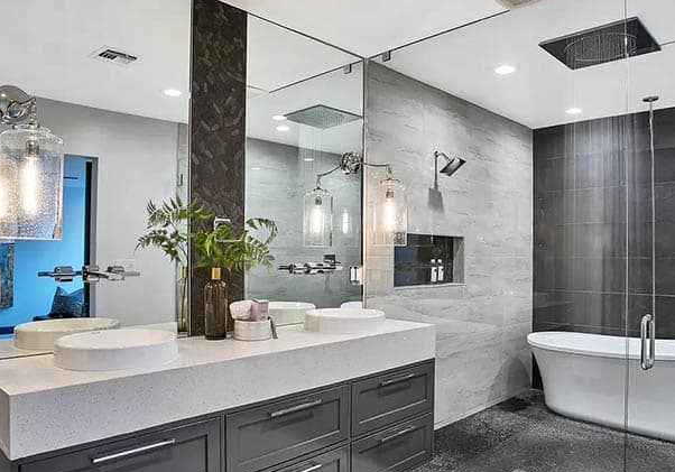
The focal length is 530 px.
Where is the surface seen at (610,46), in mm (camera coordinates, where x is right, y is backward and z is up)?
(1374, -2626, 952)

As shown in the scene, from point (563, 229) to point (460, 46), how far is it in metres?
1.28

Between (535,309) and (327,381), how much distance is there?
1233 millimetres

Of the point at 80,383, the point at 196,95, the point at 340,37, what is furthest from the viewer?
the point at 340,37

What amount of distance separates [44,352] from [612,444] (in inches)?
104

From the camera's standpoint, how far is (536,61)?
2956mm

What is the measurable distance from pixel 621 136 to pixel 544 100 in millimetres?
483

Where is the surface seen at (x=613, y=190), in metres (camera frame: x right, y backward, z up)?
(1.38, -2.56, 0.23)

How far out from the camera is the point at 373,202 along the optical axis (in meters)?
3.56

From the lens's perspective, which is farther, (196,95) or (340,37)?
(340,37)

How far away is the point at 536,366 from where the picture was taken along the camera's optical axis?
284 cm

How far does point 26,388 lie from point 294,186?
1.78 m

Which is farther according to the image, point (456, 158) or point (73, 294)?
point (456, 158)

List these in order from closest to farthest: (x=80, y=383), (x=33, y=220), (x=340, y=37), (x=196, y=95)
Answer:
1. (x=80, y=383)
2. (x=33, y=220)
3. (x=196, y=95)
4. (x=340, y=37)

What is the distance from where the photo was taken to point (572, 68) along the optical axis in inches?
108

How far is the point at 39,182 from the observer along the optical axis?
2.31m

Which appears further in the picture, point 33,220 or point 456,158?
point 456,158

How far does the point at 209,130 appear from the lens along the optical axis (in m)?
2.78

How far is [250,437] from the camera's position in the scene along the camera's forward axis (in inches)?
84.9

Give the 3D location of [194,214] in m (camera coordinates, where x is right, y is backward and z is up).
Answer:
(-0.69, -2.69, 0.10)

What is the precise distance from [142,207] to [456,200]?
182cm

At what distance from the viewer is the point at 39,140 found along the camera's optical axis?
2.32 meters

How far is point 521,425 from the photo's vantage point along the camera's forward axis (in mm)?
2873
